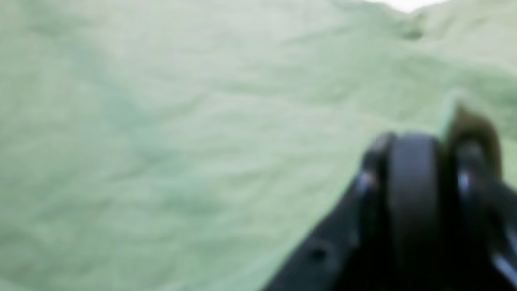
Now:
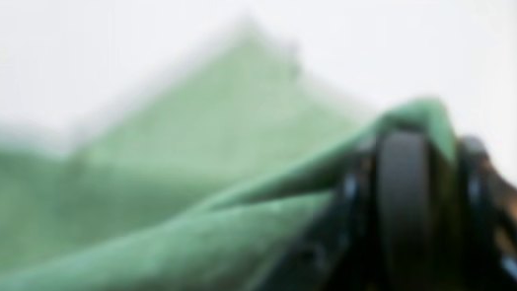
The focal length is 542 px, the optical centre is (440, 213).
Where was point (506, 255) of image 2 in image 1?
on the gripper
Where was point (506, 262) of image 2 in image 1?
on the gripper
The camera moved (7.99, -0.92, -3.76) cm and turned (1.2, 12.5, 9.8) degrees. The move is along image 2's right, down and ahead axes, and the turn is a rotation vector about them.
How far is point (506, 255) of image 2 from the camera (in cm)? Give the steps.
In image 1: it moves with the camera, so can't triangulate
Depth by eye ≈ 8.7 cm
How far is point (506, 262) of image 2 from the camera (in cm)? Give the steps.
In image 1: it moves with the camera, so can't triangulate
Depth by eye ≈ 8.6 cm
